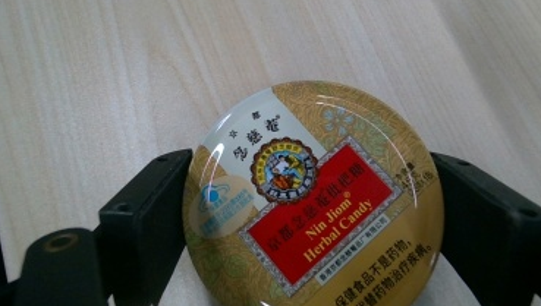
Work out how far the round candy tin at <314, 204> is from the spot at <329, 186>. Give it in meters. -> roughly 0.005 m
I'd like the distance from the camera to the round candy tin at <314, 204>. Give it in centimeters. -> Approximately 7.4 cm.
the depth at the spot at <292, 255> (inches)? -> Close to 2.8 in.
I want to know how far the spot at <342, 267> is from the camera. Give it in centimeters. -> Close to 7.1 cm.
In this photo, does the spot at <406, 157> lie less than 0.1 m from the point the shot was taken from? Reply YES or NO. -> YES.
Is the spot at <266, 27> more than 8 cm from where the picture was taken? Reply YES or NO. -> YES.
